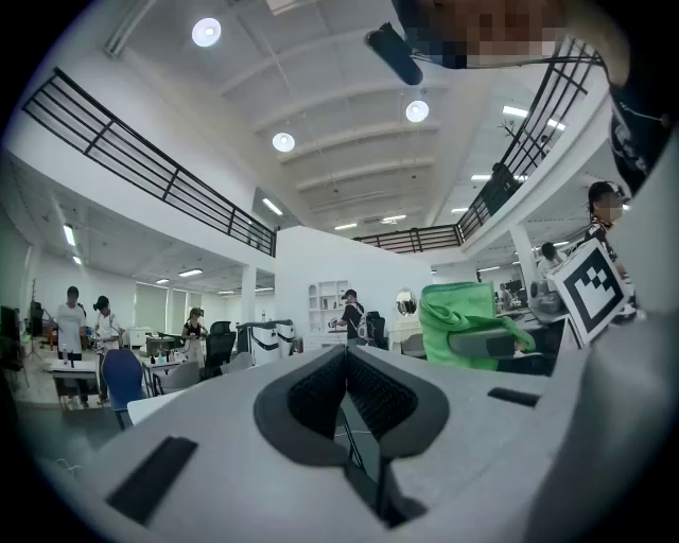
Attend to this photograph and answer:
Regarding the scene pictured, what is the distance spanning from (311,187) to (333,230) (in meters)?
2.748

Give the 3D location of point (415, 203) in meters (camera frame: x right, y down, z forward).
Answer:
(3.358, -3.039, 6.597)

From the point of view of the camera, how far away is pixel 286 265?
149.28 inches

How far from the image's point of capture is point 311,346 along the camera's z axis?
2769 millimetres

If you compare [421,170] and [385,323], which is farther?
[421,170]

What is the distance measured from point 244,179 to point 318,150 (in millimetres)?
2379

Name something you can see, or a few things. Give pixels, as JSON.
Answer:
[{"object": "green cloth", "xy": [464, 318]}]

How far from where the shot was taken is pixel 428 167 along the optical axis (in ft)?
15.694

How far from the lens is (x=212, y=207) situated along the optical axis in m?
2.464

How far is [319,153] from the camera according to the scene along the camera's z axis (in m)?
4.350

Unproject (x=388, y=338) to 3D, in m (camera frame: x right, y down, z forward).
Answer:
(0.856, 1.255, 2.700)

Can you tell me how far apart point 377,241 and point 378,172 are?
253.2 centimetres

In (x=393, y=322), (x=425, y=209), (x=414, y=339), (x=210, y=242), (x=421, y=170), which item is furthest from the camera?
(x=425, y=209)

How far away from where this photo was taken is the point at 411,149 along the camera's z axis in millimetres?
4256

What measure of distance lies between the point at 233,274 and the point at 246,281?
1662 mm

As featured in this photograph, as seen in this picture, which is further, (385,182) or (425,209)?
(425,209)

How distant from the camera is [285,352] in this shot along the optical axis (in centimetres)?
284.0

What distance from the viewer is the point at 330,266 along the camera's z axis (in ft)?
11.592
